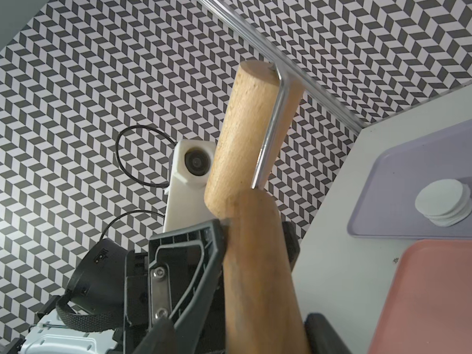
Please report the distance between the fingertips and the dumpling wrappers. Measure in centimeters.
roughly 42.7 centimeters
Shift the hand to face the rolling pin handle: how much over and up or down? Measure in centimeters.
0.9 centimeters right; 1.5 centimeters up
